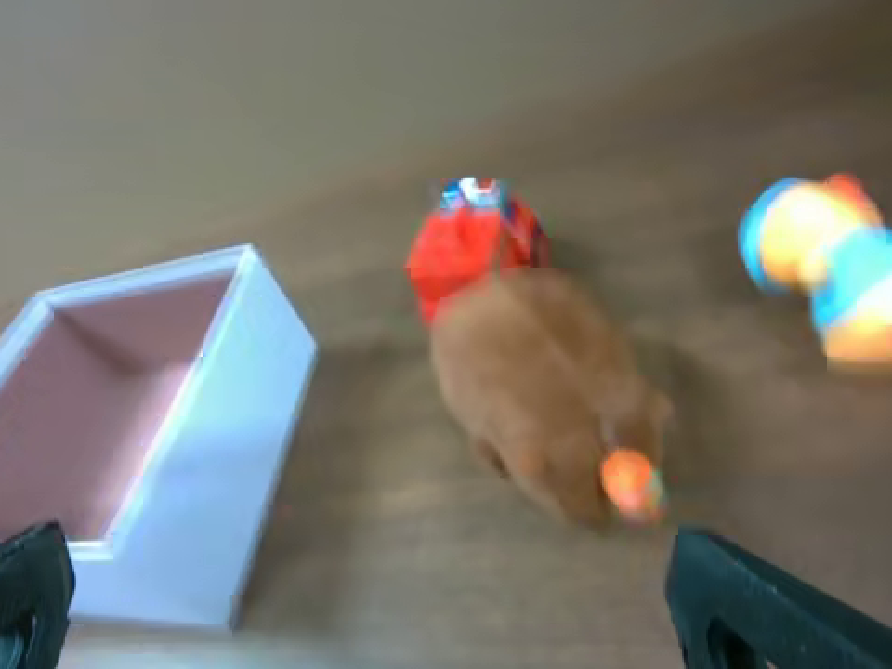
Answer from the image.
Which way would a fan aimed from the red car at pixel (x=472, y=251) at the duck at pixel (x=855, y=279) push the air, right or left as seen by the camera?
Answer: Right.
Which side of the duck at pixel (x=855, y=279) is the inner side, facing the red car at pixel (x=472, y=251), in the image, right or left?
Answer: Left.
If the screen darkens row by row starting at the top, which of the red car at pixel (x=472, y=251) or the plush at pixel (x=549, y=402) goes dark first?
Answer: The red car.
